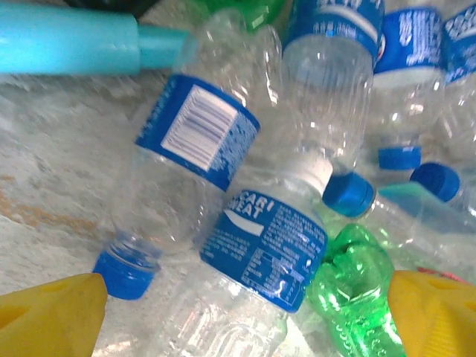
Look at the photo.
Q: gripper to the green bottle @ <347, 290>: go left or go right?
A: Pretty sure it's right.
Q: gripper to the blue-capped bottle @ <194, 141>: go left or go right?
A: Pretty sure it's left.
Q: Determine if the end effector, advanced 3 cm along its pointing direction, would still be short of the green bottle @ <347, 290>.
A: yes
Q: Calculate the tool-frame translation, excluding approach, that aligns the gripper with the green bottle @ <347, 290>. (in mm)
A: Aligning the claw with the green bottle @ <347, 290> in the tool frame takes 60 mm to the right and 61 mm down.
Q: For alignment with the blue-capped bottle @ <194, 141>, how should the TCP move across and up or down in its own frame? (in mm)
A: Move 24 mm to the left and 29 mm up.
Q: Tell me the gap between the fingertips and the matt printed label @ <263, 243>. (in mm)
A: 51 mm.
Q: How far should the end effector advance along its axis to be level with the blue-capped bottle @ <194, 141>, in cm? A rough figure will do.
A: 6 cm from the fingertips.
